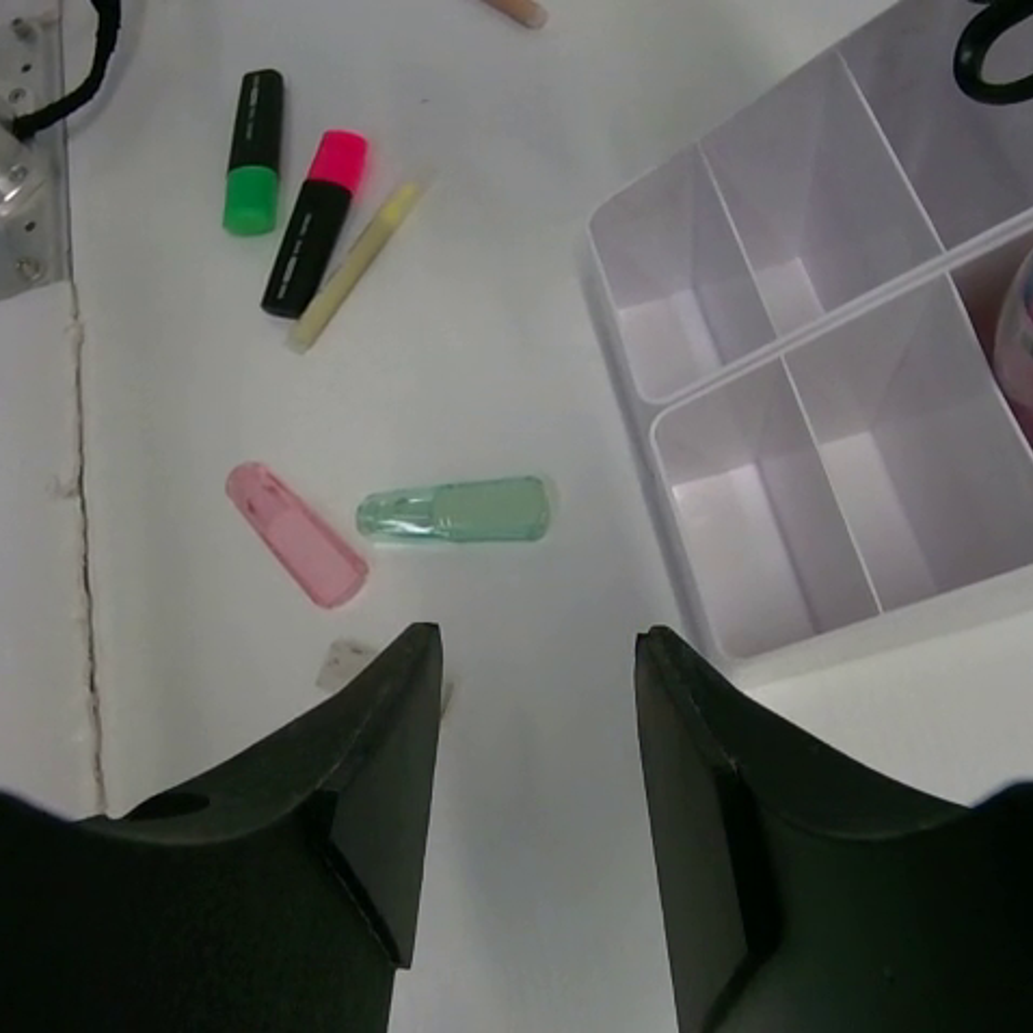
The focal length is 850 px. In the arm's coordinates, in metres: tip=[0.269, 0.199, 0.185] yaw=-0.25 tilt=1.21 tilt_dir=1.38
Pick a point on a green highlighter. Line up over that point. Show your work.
Green highlighter: at (256, 161)
Spot straight below the gripper: (618, 757)
Error right in the picture ≈ -0.178 m
Error up in the picture ≈ 0.306 m
Picture right, in the arm's axes = (cos(yaw), sin(yaw)) = (cos(-0.25), sin(-0.25)) = (0.969, -0.247)
Picture up, in the arm's axes = (-sin(yaw), cos(yaw)) = (0.247, 0.969)
Move = error right × picture right + error up × picture up = -0.178 × (0.969, -0.247) + 0.306 × (0.247, 0.969) = (-0.097, 0.340) m
Target = tip + move = (0.269, 0.199) + (-0.097, 0.340) = (0.172, 0.539) m
Length of the move = √((-0.097)² + 0.340²) = 0.354 m
Lined up before the move (within 0.02 m)? 0.354 ≥ 0.02, so no
